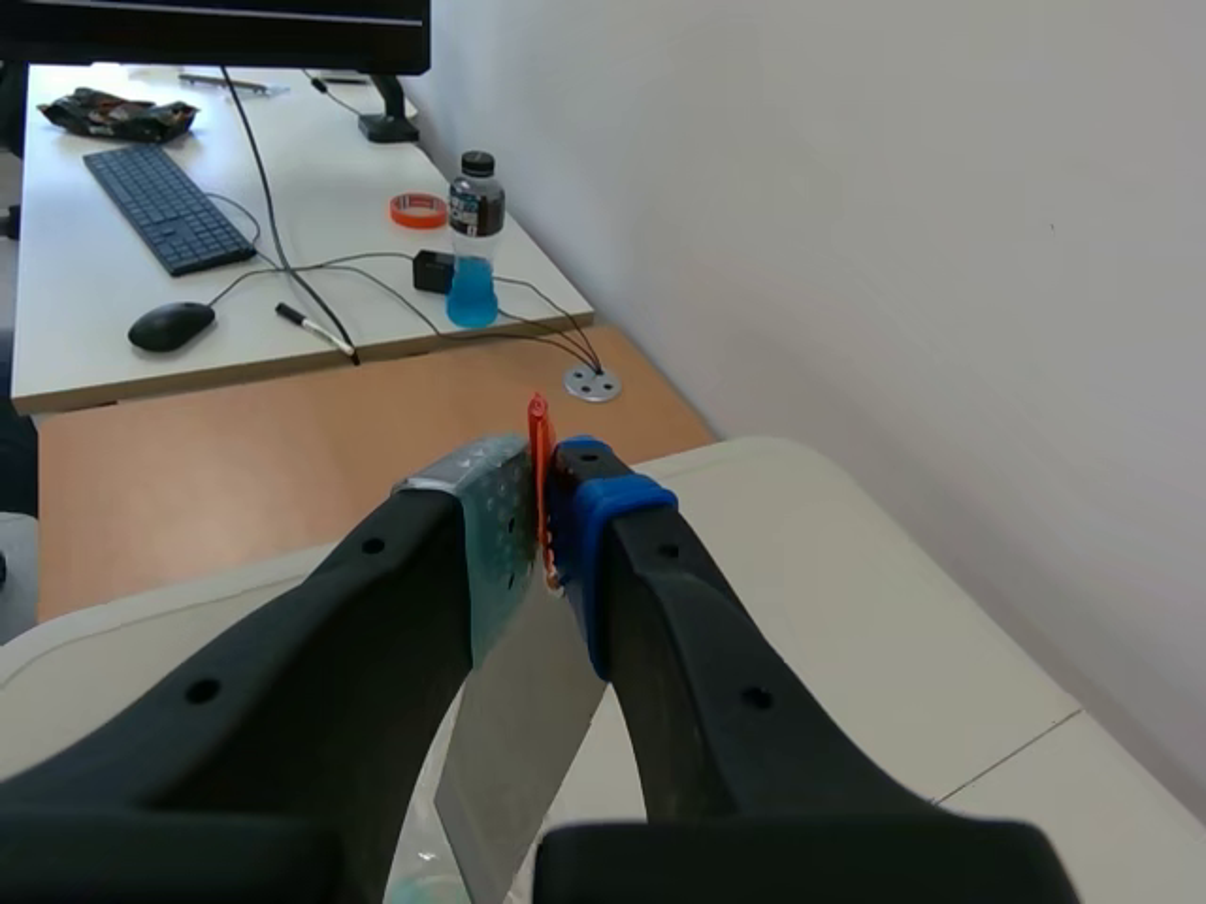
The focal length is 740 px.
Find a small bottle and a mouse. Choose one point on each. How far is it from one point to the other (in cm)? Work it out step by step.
Small bottle: pixel (475, 198), depth ~ 87.6 cm
Mouse: pixel (164, 328), depth ~ 85.4 cm
Gap across the image ~ 39.4 cm
Depth gap = 87.6 - 85.4 = 2.2 cm
Straight-line distance = sqrt(gap across the image**2 + depth gap**2) = sqrt(39.4**2 + 2.2**2) = 39.5 cm
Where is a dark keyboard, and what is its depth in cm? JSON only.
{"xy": [178, 221], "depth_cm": 105.2}
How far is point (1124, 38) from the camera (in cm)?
45.2
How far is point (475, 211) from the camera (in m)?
0.887
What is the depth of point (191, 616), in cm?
38.0
